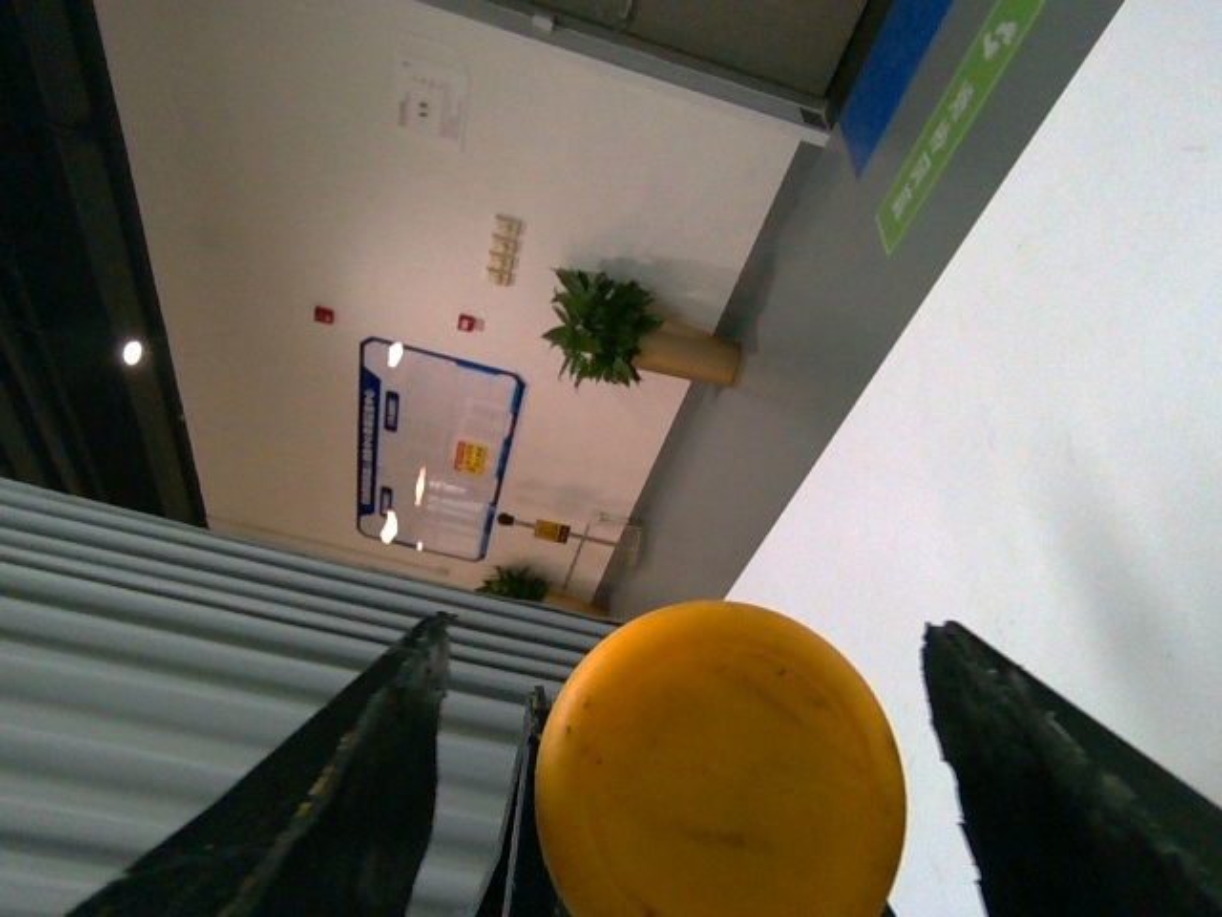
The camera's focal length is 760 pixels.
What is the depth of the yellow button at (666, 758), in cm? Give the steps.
Actual size ≈ 3.9 cm
Endpoints: (535, 758), (898, 758)
Size in pixels = 898 − 535 = 363 px
Depth = focal length × actual size / size in pixels = 760 × 3.9 / 363 = 8.2 cm
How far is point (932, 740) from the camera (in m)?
0.079
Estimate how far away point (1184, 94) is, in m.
0.350
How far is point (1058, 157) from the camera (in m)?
0.433
